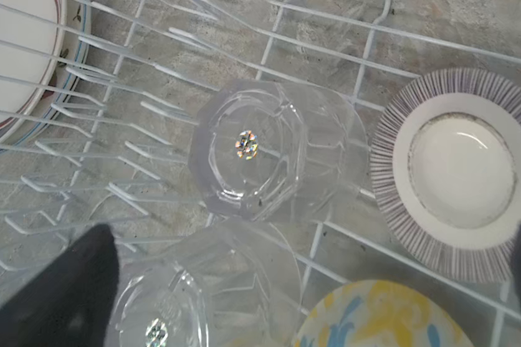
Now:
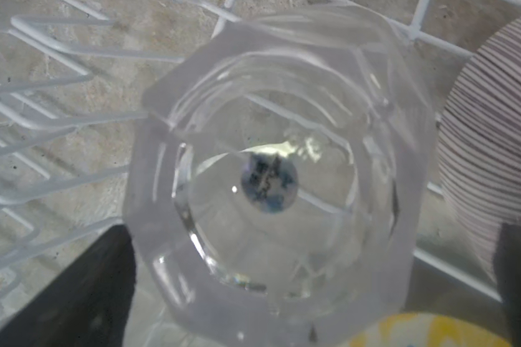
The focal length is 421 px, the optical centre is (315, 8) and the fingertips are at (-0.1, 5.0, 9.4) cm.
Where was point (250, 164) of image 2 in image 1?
[239, 140]
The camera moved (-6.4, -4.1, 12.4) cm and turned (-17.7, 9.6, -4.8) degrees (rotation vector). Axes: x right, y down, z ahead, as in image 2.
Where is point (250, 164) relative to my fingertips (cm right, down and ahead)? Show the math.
Same point in image 1: (239, 140)
Lens distortion: small
Corrected for the turn = (239, 140) rotated by (17.7, -9.6, 4.8) degrees = (162, -1)
Disparity in y = -1 - 164 = -165 px
Pixels from centre = -1 - 8 = -9 px
Depth = (focal length * move down - pixels from centre * move ahead) / disparity = (421 * (-4.1) - (-9) * 12.4) / (-165) = (-1726.1 - (-111.6)) / (-165) = -1614.5 / (-165) = 9.8 cm
Right of the camera ≈ -1.5 cm
Down from the camera ≈ 3.4 cm
From the fingertips = (right, down, depth) - fingertips = (-1.5, 3.4, 9.8) - (-0.1, 5.0, 9.4) = (-1.4, -1.6, 0.4) cm
Is that point where the fingertips would close? maybe
